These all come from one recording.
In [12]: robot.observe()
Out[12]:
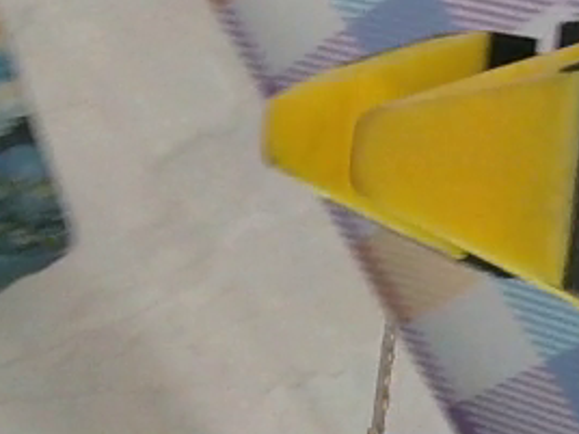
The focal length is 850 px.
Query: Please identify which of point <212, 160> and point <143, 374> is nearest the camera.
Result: Point <143, 374>
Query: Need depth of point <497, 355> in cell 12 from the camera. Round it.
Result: About 76 cm
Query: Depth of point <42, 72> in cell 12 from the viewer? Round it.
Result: About 51 cm
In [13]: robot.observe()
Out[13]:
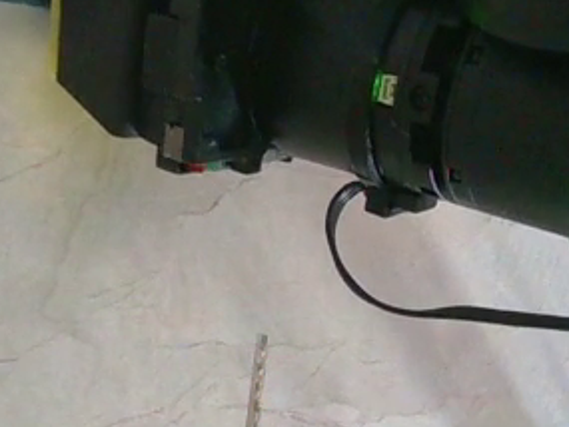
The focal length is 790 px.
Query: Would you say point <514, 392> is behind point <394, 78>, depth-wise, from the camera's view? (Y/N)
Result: Y
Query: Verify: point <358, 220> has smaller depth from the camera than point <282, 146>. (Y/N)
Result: N
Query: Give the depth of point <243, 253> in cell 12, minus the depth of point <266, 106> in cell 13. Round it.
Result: 37 cm
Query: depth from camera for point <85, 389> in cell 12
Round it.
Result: About 41 cm
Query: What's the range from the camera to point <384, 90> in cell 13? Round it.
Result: About 18 cm
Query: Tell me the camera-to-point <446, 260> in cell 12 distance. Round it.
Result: About 77 cm
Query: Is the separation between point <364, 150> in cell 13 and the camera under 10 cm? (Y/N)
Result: N
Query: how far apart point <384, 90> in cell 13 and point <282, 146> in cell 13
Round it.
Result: About 4 cm
